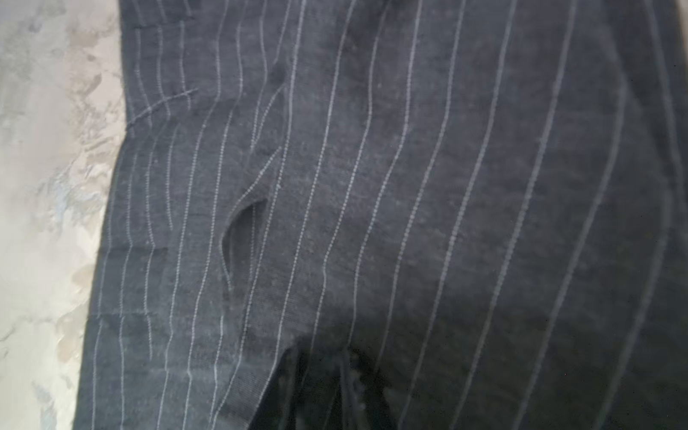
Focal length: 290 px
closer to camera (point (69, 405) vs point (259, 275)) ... point (259, 275)
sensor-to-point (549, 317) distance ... 7.6 cm
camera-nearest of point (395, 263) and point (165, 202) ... point (395, 263)
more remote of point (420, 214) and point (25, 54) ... point (25, 54)
